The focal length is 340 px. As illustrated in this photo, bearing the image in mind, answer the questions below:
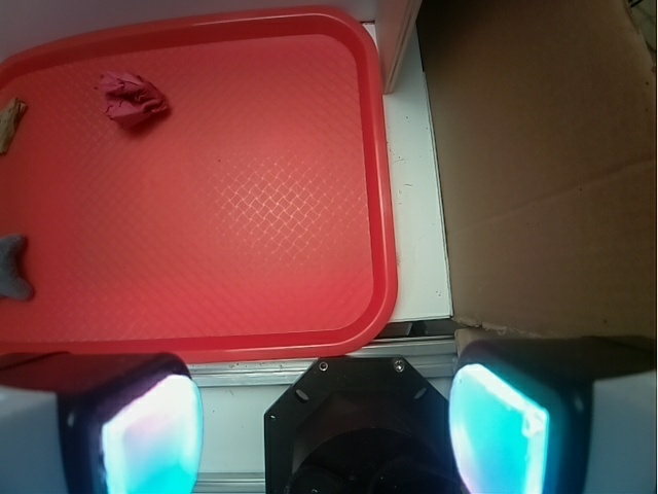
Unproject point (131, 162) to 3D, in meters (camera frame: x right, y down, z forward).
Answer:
(-0.169, -0.084, 0.309)

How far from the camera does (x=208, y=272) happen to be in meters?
0.30

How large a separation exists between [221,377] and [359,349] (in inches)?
5.00

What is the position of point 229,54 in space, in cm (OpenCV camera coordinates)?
(-8.0, -19.0, 31.7)

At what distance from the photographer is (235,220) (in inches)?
12.01

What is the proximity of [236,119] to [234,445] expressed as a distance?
0.985 ft

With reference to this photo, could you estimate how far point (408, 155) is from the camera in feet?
1.03

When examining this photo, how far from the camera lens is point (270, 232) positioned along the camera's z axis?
0.31m

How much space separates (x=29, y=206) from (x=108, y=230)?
0.09 meters

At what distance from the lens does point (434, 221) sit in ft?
1.02

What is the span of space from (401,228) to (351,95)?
13.4 centimetres

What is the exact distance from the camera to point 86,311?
11.77 inches

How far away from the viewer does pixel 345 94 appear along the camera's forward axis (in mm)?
315

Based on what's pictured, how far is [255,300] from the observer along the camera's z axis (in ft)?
0.99

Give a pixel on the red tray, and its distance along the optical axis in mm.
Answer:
(309, 257), 305 mm
